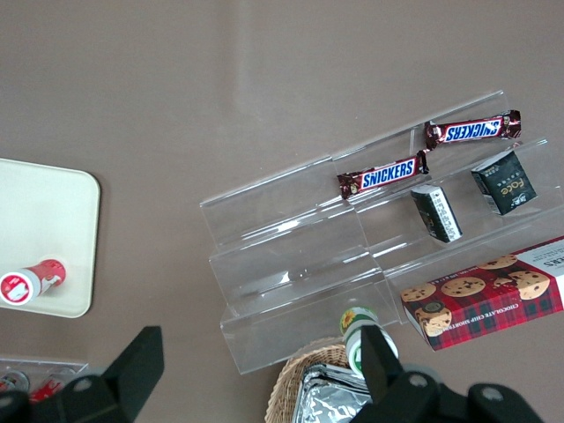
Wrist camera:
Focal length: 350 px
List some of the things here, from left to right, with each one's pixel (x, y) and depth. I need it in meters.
1. clear plastic container: [250, 214]; 0.578 m
2. wicker basket: [282, 402]; 0.572 m
3. clear plastic organizer: [291, 256]; 0.570 m
4. clear plastic container: [296, 263]; 0.574 m
5. clear plastic container: [310, 322]; 0.499 m
6. silver foil package: [327, 393]; 0.528 m
7. Snickers chocolate bar: [352, 183]; 0.512 m
8. white bottle: [352, 322]; 0.371 m
9. clear plastic container: [395, 232]; 0.584 m
10. Snickers chocolate bar: [434, 207]; 0.466 m
11. clear plastic container: [445, 160]; 0.552 m
12. Snickers chocolate bar: [470, 124]; 0.511 m
13. small black box: [501, 179]; 0.469 m

